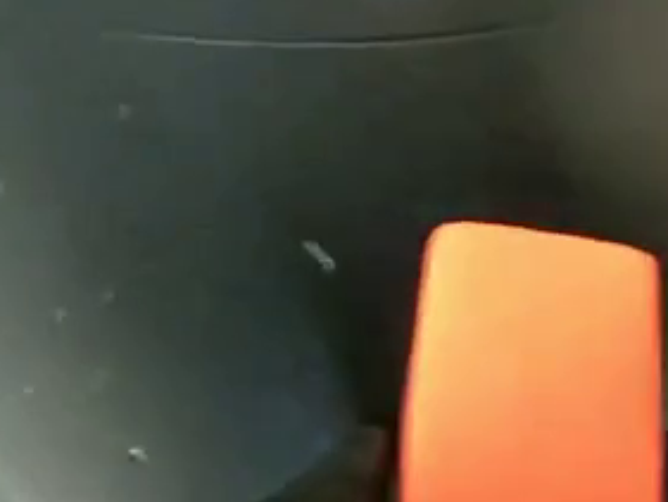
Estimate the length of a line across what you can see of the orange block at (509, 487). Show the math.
True span ~ 2.9 cm
Endpoints: (400, 487), (664, 487)
Apparent span = 664 - 400 = 264 px
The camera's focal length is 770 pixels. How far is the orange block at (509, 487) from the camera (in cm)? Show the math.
Depth = focal length * true span / apparent span = 770 * 2.9 / 264 = 8.5 cm
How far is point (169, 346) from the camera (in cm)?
10.1
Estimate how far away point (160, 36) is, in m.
0.09
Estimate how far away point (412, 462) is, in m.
0.08
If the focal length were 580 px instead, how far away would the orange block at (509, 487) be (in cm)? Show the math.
Depth = focal length * true span / apparent span = 580 * 2.9 / 264 = 6.4 cm
